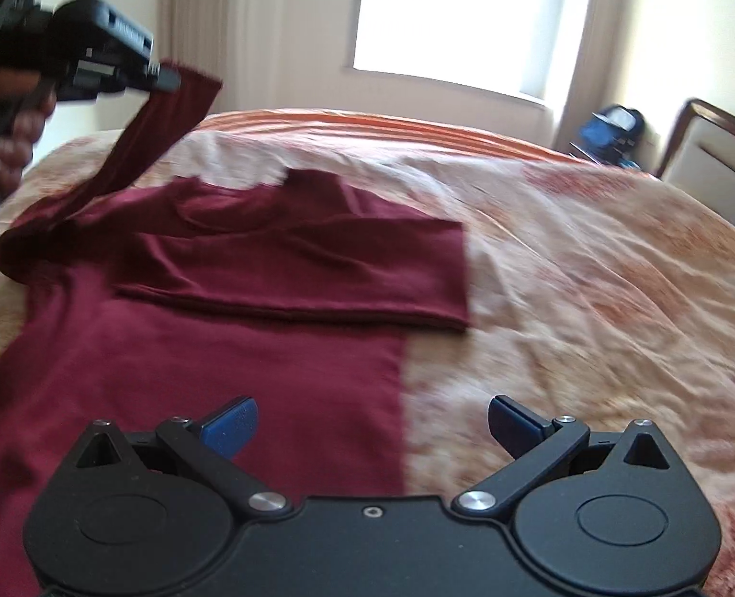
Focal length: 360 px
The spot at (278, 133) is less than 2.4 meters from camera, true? yes
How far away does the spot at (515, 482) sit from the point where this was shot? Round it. about 6 centimeters
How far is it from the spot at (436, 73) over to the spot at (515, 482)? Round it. about 288 centimeters
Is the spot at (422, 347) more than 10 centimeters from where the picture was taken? yes
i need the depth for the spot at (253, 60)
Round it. about 196 centimeters
